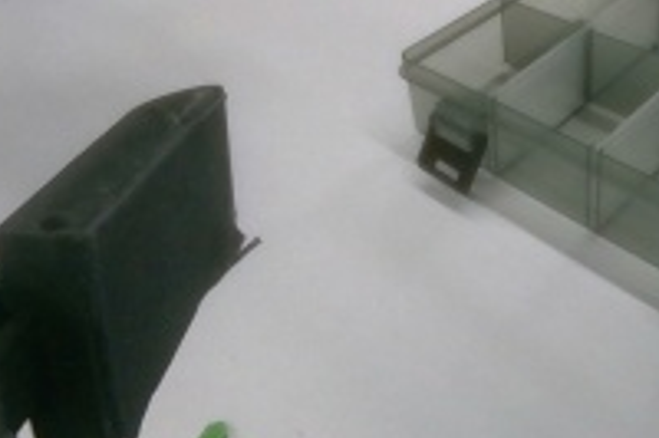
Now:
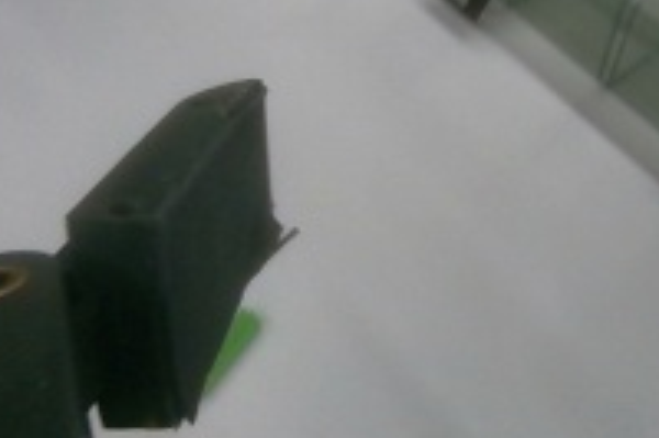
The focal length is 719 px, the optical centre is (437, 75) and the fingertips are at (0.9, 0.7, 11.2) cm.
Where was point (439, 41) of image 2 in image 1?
[438, 215]
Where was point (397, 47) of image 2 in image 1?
[400, 228]
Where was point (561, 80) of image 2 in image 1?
[554, 233]
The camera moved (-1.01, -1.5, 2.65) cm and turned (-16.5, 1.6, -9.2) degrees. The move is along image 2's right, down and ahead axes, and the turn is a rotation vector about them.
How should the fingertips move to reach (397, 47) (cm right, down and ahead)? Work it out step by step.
In image 1: (400, 228)
Lens distortion: small
With the camera's turn undone = (400, 228) rotated by (16.5, -1.6, 9.2) degrees = (374, 10)
Disparity in y = 10 - 47 = -37 px
Pixels from centre = 10 - 75 = -65 px
Depth = (focal length × move down - pixels from centre × move ahead) / disparity = (719 × (-1.5) - (-65) × 2.65) / (-37) = (-1078.5 - (-172.25)) / (-37) = -906.25 / (-37) = 24.5 cm
Right of the camera = (x - centre x) × depth / focal length = (397 - 437) × 24.5 / 719 = -1.4 cm
Down from the camera = (y - centre y) × depth / focal length = (47 - 75) × 24.5 / 719 = -1.0 cm
Offset = (right, down, depth) - fingertips = (-1.4, -1.0, 24.5) - (0.9, 0.7, 11.2) = (-2.3, -1.7, 13.3) cm
Between the fingers? no
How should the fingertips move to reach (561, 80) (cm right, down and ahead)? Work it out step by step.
In image 1: (554, 233)
Lens distortion: small
With the camera's turn undone = (554, 233) rotated by (16.5, -1.6, 9.2) degrees = (521, 39)
Disparity in y = 39 - 80 = -41 px
Pixels from centre = 39 - 75 = -36 px
Depth = (focal length × move down - pixels from centre × move ahead) / disparity = (719 × (-1.5) - (-36) × 2.65) / (-41) = (-1078.5 - (-95.4)) / (-41) = -983.1 / (-41) = 24.0 cm
Right of the camera = (x - centre x) × depth / focal length = (561 - 437) × 24.0 / 719 = 4.1 cm
Down from the camera = (y - centre y) × depth / focal length = (80 - 75) × 24.0 / 719 = 0.2 cm
Offset = (right, down, depth) - fingertips = (4.1, 0.2, 24.0) - (0.9, 0.7, 11.2) = (3.2, -0.5, 12.8) cm
Between the fingers? no
